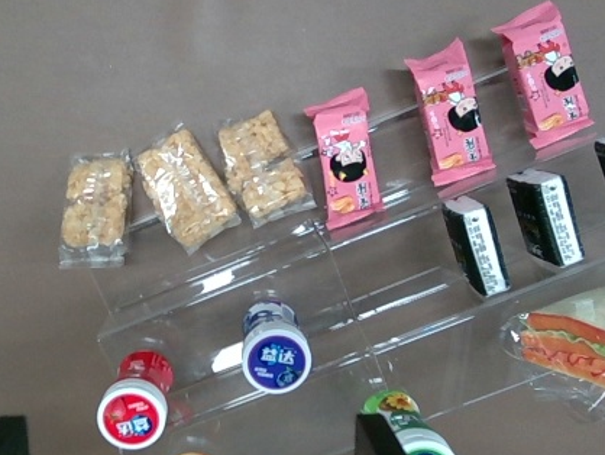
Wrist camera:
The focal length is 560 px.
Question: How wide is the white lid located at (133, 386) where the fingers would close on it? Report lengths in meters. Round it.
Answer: 0.05 meters

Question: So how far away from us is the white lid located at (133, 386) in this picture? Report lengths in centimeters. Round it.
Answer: 44 centimeters

